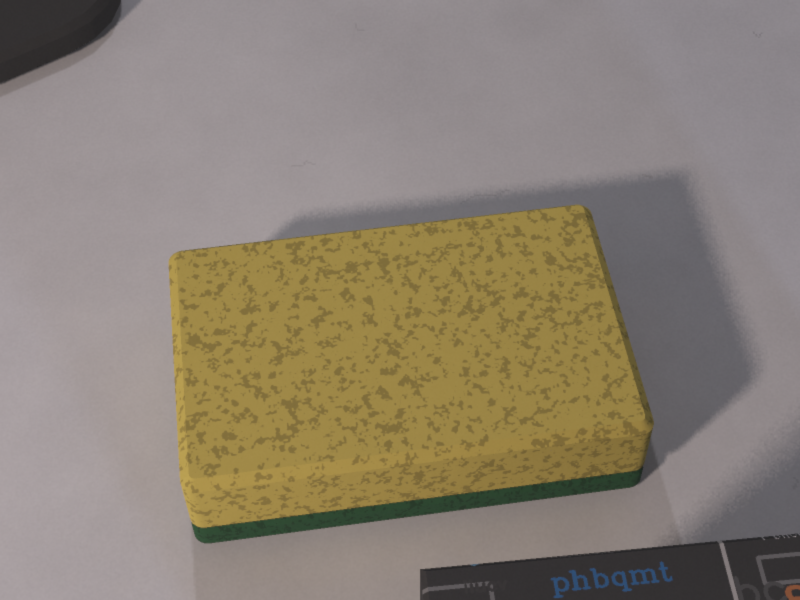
sensor-to-surface at <798, 225> distance	34.3 centimetres
sensor-to-sponge located at <401, 373> distance	28.8 centimetres
sensor-to-surface at <48, 265> distance	33.8 centimetres
sensor-to-surface at <630, 368> distance	28.8 centimetres
sensor-to-surface at <373, 264> distance	30.6 centimetres
sensor-to-surface at <540, 313> distance	29.7 centimetres
